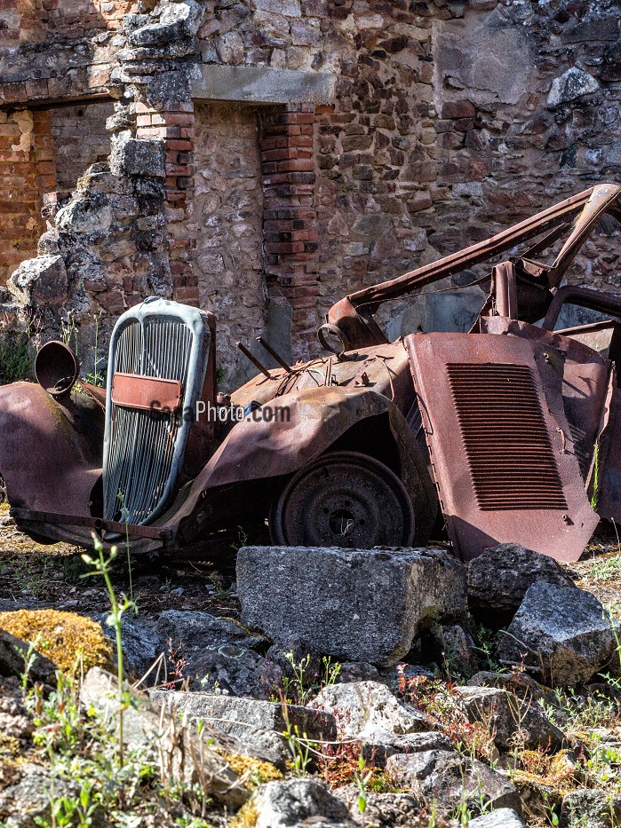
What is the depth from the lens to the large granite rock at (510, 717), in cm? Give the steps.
Edge pixels: (455, 687), (565, 745)
True size across the view ≈ 38.2 cm
Size in the image = √((565 - 455)² + (745 - 687)²) = 124 px
Focal length ≈ 1250 px
Depth = focal length · true size / size in the image = 1250 · 38.2 / 124 = 385.1 cm
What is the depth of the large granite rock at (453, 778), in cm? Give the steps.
Edge pixels: (392, 780), (512, 782)
True size across the view ≈ 31.6 cm
Size in the image = √((512 - 392)² + (782 - 780)²) = 120 px
Depth = focal length · true size / size in the image = 1250 · 31.6 / 120 = 329.2 cm
